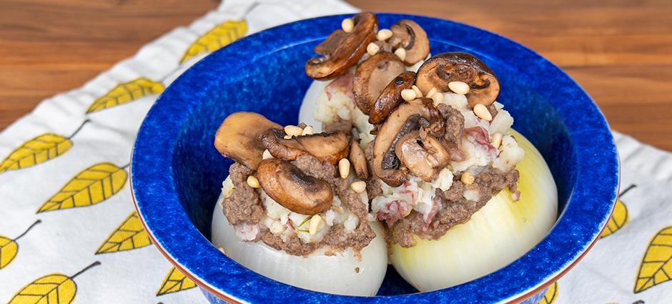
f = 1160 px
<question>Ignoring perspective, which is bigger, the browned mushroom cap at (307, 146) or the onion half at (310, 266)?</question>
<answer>the onion half</answer>
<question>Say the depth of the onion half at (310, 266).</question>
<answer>55 centimetres</answer>
